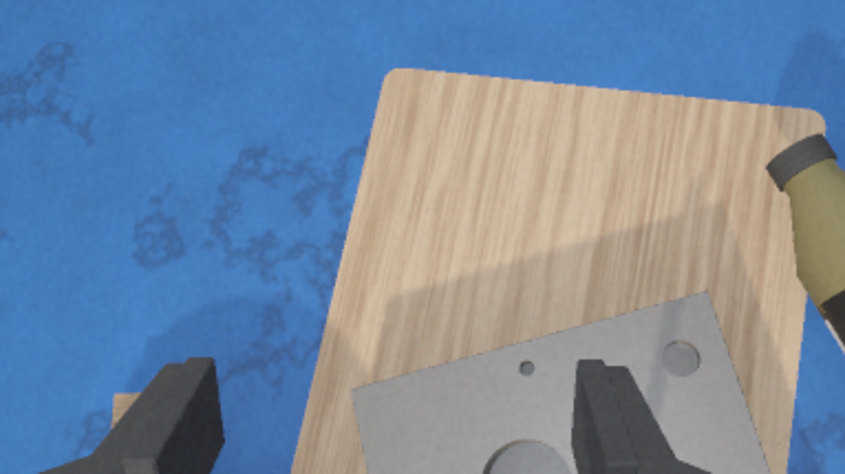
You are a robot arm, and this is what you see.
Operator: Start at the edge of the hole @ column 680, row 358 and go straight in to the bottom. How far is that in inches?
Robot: Approx. 0.4 inches.
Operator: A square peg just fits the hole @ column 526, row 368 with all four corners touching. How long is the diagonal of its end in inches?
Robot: Approx. 0.3 inches.
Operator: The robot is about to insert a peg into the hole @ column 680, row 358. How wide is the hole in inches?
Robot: Approx. 0.7 inches.
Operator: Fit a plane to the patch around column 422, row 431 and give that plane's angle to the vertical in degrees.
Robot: Approx. 90 degrees.
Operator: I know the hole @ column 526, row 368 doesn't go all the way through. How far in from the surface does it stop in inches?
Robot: Approx. 0.4 inches.
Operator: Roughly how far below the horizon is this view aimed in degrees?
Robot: Approx. 69 degrees.
